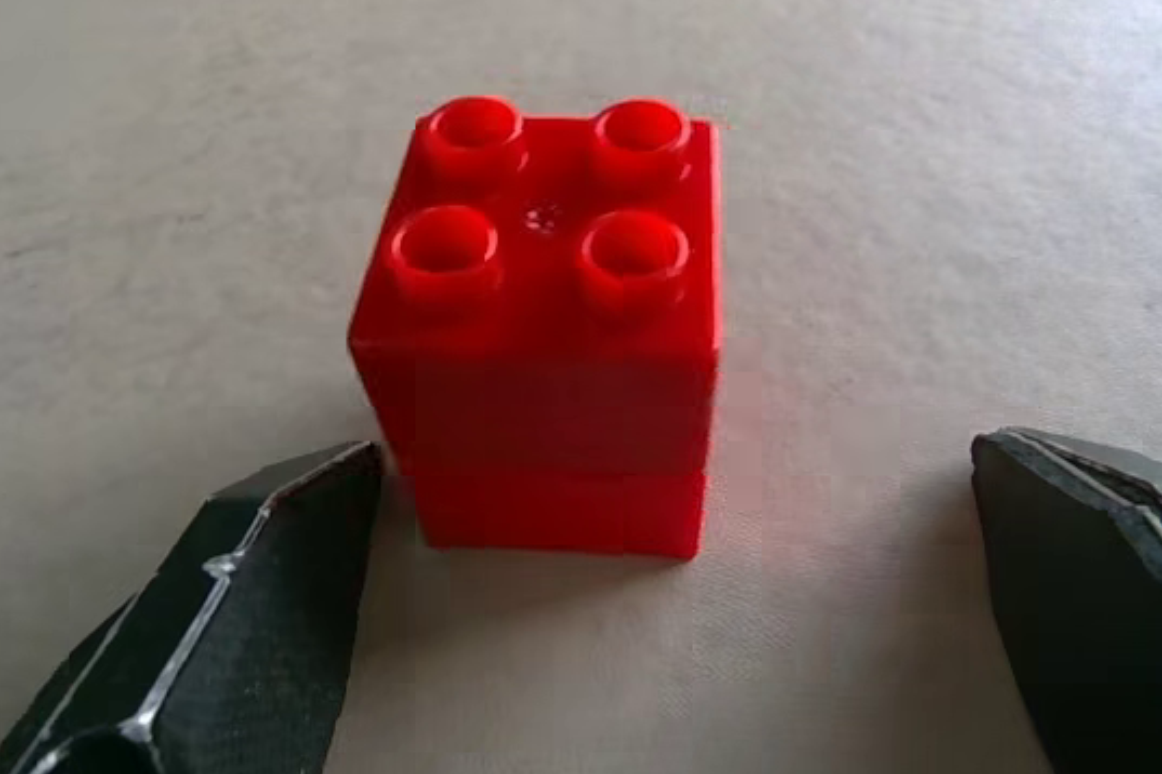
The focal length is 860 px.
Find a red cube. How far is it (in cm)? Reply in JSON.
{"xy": [548, 340], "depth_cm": 7.4}
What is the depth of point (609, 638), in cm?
9.2
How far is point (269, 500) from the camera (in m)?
0.075
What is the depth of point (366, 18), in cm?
16.2
